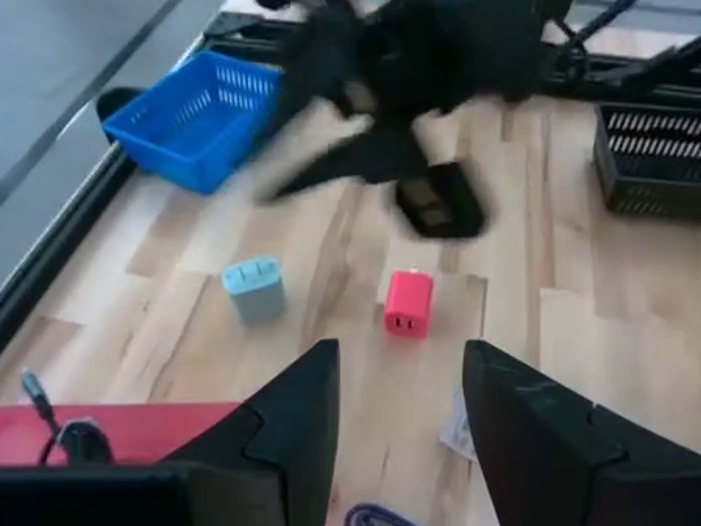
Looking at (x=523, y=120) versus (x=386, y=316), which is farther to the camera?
(x=523, y=120)

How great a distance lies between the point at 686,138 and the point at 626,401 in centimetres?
29.5

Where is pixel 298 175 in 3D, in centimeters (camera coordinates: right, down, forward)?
(-2.4, -4.1, 23.8)

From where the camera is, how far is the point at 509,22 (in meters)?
0.202

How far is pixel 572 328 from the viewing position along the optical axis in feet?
1.289

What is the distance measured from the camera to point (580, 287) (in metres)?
0.416

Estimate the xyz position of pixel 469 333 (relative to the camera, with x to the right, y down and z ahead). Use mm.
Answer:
(92, 55, 392)

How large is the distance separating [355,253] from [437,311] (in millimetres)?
90

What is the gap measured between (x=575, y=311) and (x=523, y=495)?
36.1cm

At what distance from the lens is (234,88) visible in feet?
1.829

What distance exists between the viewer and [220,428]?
6.6 centimetres

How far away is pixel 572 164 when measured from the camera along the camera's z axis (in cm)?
51.2

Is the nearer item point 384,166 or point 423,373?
point 384,166

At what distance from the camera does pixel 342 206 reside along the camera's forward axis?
18.87 inches

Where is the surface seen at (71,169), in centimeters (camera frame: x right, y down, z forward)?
(-100.8, -33.7, 183.1)

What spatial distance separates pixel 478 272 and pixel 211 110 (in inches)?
13.82

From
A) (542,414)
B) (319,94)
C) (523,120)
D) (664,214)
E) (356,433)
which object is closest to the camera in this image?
(542,414)

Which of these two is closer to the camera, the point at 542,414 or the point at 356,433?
the point at 542,414

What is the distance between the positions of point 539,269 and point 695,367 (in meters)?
0.135

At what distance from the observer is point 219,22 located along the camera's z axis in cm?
64.8

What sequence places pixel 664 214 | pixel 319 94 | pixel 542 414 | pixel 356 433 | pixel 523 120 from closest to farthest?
1. pixel 542 414
2. pixel 319 94
3. pixel 356 433
4. pixel 664 214
5. pixel 523 120

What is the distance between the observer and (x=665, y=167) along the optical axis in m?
0.499
